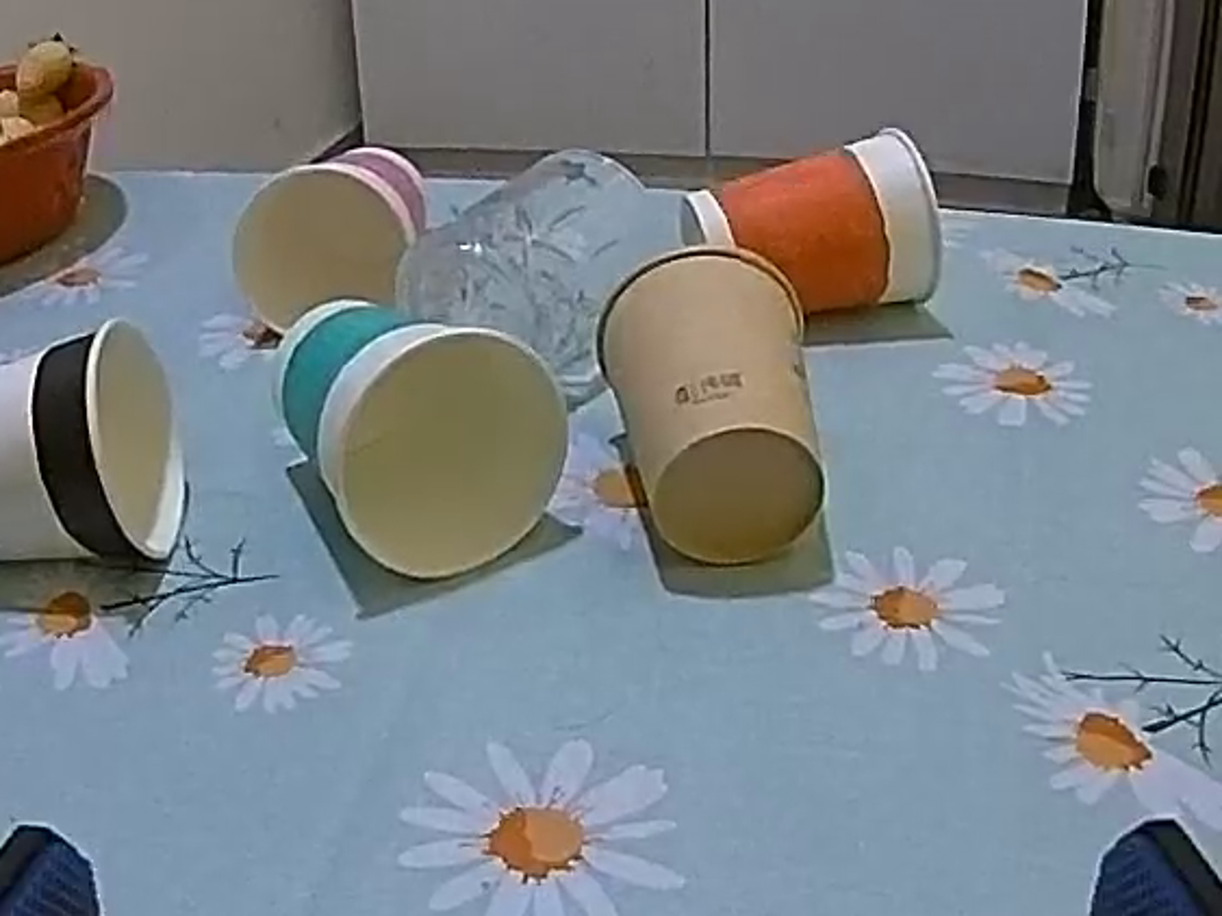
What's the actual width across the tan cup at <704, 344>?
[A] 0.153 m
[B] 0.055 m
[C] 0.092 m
B
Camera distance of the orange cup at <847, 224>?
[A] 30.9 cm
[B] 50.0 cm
B
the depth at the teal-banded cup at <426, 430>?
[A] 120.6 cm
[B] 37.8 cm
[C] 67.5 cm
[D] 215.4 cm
B
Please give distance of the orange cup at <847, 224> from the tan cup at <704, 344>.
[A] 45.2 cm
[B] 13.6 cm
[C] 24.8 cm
B
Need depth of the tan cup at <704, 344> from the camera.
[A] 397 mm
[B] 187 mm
A
